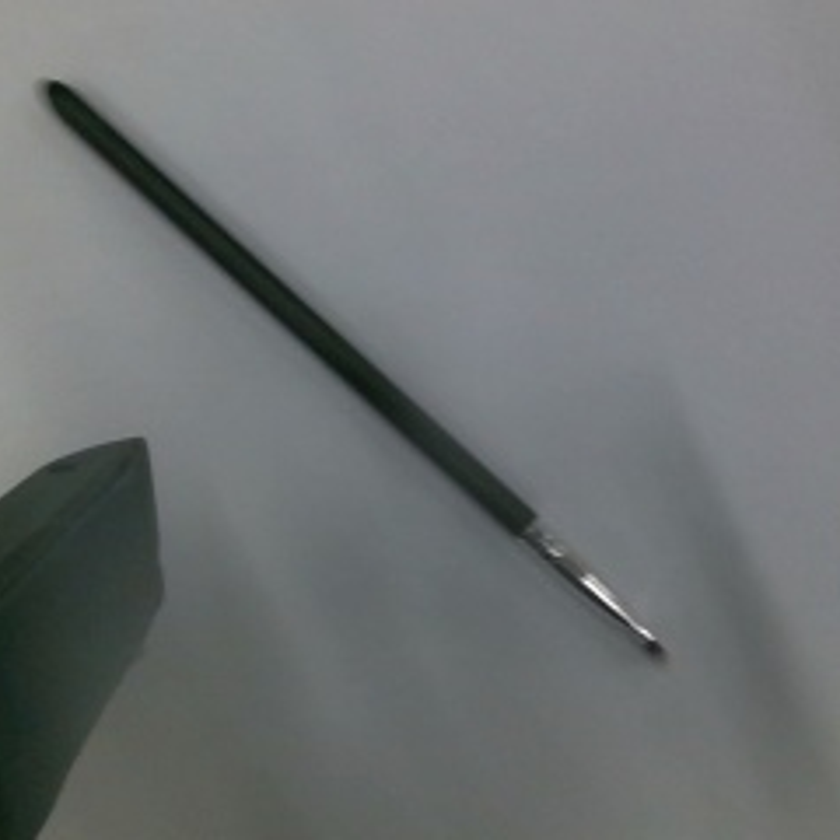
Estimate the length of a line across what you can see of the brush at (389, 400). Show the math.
Actual size ≈ 15.2 cm
Edge pixels: (46, 87), (664, 651)
Apparent size = √((664 − 46)² + (651 − 87)²) = 837 px
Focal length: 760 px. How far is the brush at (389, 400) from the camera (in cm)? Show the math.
Distance from the camera = focal length × actual size ÷ apparent size = 760 × 15.2 ÷ 837 = 13.8 cm
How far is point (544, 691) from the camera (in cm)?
14.4
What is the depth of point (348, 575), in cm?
14.2
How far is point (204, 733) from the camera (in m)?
0.145
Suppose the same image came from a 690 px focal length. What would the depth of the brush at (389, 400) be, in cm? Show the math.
Distance from the camera = focal length × actual size ÷ apparent size = 690 × 15.2 ÷ 837 = 12.5 cm
